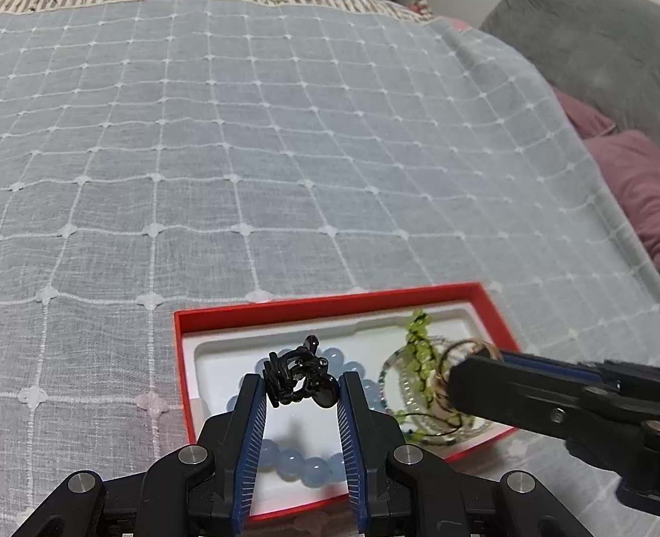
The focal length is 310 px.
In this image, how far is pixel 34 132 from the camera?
323 mm

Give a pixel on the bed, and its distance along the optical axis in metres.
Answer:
[215,157], 0.352 metres

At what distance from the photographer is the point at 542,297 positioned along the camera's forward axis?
33.2 cm

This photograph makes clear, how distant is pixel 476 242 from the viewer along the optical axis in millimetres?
368

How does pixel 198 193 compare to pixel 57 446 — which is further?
pixel 198 193

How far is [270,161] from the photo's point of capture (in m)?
0.374

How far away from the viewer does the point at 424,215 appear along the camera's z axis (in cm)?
37.7

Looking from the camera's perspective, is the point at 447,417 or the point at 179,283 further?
the point at 179,283

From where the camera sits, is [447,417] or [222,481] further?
[447,417]

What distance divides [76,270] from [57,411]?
10.7cm

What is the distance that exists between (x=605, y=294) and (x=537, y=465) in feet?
0.946

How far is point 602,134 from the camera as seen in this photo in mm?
746

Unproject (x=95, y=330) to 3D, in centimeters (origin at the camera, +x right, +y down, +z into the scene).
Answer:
(-14.2, 3.7, 18.7)

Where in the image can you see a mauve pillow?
(655, 207)

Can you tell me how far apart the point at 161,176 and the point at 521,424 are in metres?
0.331

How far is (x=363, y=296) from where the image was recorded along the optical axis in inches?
7.36

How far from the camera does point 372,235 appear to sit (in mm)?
326

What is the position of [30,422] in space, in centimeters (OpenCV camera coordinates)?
(-16.0, 8.2, 13.4)

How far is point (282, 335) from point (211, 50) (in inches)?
22.62

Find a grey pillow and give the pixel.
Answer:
(605, 47)
